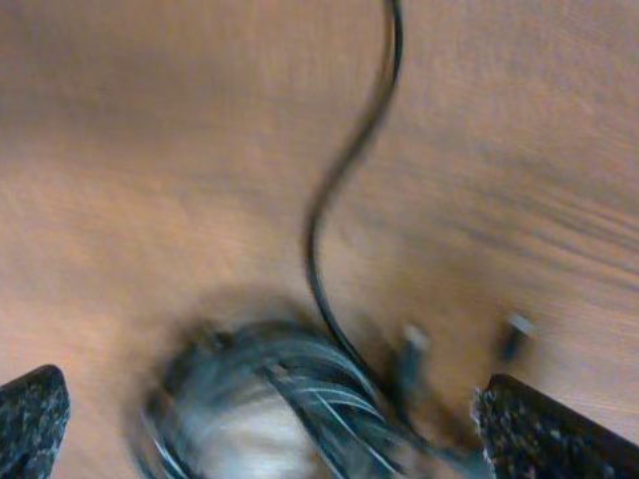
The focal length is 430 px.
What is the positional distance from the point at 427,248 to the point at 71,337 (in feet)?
0.494

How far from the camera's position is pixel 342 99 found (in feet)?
0.591

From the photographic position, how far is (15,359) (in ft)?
0.466

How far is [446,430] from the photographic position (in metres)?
0.210

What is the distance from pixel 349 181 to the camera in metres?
0.184

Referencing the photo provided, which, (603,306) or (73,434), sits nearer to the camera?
(73,434)

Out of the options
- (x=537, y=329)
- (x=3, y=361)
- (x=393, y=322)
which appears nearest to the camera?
(x=3, y=361)

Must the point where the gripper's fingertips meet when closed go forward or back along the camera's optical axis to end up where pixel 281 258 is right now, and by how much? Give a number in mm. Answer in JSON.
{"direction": "forward", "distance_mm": 80}

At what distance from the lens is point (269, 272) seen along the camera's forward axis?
0.173m

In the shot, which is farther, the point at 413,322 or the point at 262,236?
the point at 413,322

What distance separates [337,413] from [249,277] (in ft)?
0.233

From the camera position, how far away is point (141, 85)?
0.497 feet

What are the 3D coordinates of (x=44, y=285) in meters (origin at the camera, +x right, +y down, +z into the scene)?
(-0.097, 0.016, 0.144)

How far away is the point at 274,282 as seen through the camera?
6.87 inches

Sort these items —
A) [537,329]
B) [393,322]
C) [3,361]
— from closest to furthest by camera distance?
[3,361]
[393,322]
[537,329]

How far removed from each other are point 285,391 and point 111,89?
13.5cm

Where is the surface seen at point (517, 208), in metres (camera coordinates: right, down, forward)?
(0.095, -0.015, 0.217)

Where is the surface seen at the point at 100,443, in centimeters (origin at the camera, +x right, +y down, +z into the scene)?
(-8.2, 7.6, 15.4)

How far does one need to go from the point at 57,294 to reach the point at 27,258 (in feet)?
0.053

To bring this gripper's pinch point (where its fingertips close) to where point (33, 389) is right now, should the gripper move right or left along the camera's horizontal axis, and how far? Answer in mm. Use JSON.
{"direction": "left", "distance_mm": 45}

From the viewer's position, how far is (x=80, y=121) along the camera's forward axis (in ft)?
0.475

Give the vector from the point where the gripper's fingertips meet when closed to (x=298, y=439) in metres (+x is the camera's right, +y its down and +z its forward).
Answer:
(0.000, 0.051, 0.088)

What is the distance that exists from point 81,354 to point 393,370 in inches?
5.10

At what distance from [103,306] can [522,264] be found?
7.53 inches

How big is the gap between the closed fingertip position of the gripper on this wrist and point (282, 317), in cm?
8.2

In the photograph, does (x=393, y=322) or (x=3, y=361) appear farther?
(x=393, y=322)

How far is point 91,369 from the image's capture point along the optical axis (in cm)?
15.1
